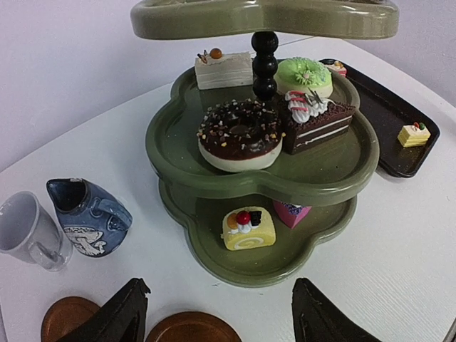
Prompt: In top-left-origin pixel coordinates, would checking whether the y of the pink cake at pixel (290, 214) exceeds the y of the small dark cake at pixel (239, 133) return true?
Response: Yes.

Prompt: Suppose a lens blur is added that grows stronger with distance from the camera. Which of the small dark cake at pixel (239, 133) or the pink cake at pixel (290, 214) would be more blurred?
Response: The pink cake.

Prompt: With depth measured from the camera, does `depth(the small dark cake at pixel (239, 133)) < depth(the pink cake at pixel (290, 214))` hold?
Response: Yes.

